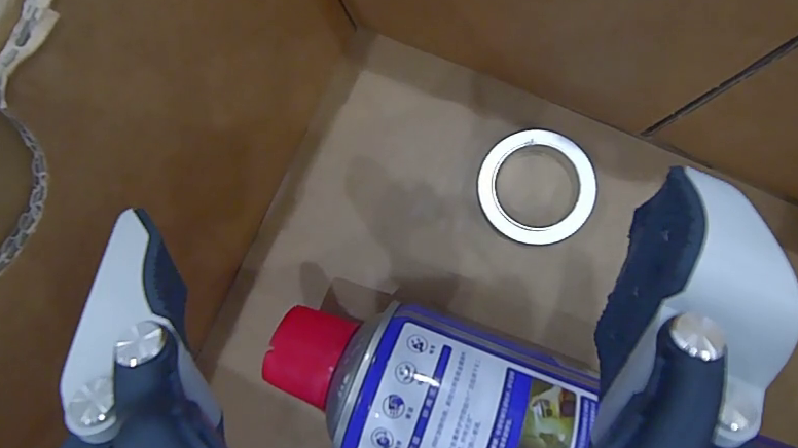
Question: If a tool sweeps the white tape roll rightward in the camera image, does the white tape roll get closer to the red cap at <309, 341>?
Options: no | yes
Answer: no

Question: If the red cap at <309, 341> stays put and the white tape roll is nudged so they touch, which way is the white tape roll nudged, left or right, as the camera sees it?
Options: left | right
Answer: left

